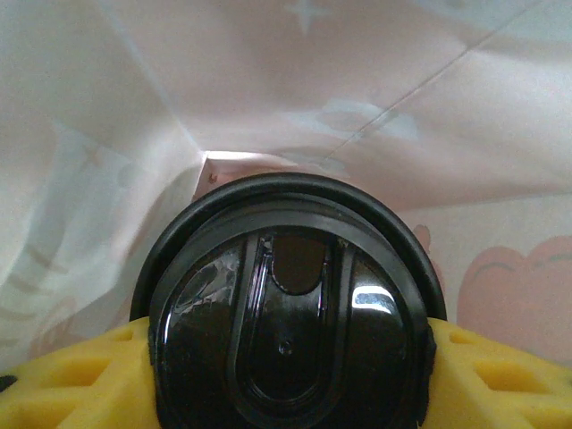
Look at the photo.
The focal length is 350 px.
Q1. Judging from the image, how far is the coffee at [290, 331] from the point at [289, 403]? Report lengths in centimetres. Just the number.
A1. 1.6

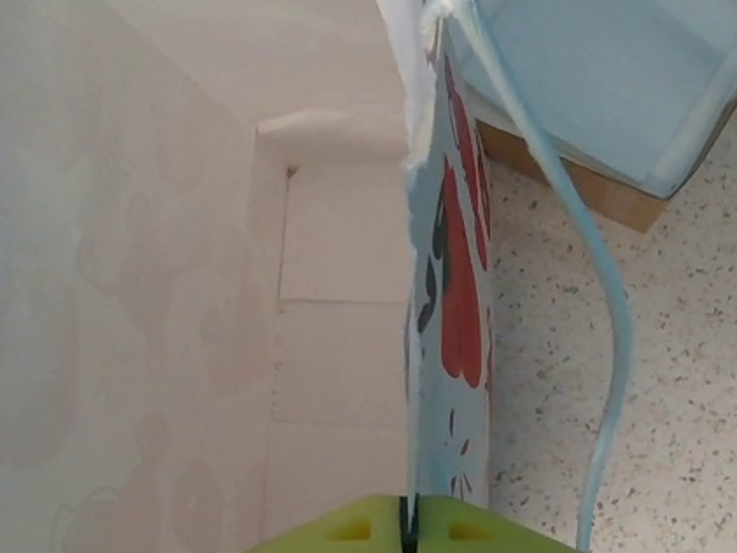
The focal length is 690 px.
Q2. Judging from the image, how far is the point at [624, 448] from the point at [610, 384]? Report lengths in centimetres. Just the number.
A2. 3.1

